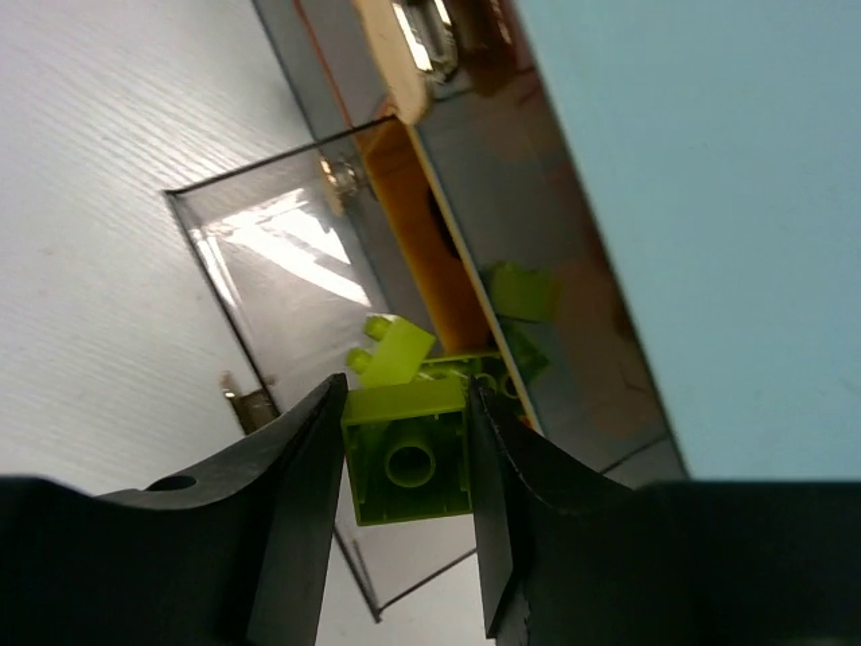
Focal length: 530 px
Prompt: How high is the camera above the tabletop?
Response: ~0.326 meters

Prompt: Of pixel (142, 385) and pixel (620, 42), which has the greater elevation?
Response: pixel (620, 42)

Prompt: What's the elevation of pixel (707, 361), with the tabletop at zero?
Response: ~0.233 meters

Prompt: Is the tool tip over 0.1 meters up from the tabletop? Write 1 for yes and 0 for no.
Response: 1

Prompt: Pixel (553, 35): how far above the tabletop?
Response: ~0.232 meters

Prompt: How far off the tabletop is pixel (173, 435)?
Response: ~0.000 meters

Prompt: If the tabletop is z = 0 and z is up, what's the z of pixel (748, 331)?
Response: ~0.232 meters

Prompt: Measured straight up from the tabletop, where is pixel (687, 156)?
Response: ~0.232 meters

